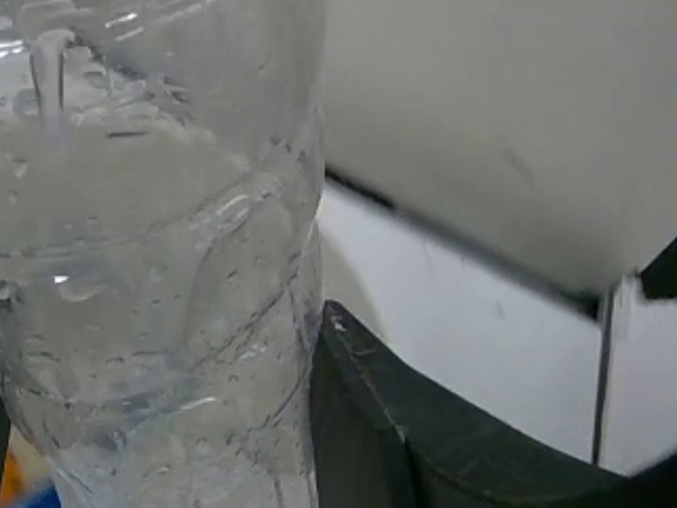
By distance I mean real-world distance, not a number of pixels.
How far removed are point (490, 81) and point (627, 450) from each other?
0.892 feet

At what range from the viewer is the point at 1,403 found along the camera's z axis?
0.416ft

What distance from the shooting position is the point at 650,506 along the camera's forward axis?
0.04 meters

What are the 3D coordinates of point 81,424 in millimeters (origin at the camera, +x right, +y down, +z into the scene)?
(-40, 26, 124)

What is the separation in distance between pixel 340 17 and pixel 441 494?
0.57 metres

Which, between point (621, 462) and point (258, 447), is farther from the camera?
point (621, 462)

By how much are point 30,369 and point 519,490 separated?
0.253 ft

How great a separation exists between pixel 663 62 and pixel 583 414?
0.24 meters

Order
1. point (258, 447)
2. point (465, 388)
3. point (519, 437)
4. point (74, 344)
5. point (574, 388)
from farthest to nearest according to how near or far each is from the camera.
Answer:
1. point (574, 388)
2. point (465, 388)
3. point (258, 447)
4. point (74, 344)
5. point (519, 437)

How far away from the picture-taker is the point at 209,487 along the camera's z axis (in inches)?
5.57

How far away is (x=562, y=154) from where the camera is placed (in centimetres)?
64.3

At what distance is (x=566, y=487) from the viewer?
70mm

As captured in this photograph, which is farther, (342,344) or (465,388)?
(465,388)

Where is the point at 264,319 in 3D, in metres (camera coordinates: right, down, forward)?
(-0.012, 0.010, 0.127)

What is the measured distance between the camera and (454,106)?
636 mm

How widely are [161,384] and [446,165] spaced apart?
0.58 m

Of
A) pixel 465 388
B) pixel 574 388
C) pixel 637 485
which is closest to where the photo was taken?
pixel 637 485

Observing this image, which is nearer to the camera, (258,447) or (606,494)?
(606,494)

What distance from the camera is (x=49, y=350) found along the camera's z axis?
115 mm

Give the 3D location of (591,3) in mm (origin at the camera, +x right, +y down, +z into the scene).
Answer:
(156, -158, 548)

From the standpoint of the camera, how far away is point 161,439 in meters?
0.13

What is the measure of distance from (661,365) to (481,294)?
0.482ft

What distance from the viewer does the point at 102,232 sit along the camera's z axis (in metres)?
0.11
